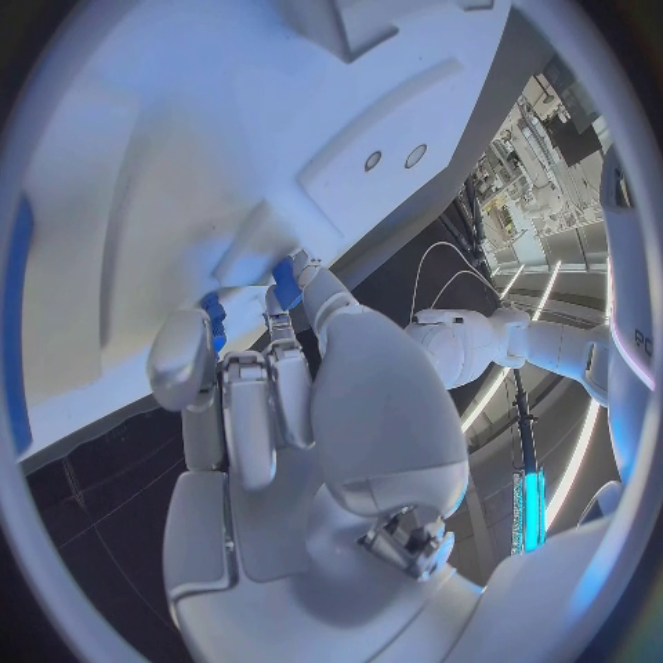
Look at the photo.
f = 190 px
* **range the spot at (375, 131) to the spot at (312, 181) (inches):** 1.5
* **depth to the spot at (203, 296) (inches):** 4.2
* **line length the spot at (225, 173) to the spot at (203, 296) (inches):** 2.9
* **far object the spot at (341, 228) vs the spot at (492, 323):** spot at (492, 323)
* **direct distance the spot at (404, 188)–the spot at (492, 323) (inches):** 10.8
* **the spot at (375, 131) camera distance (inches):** 2.9
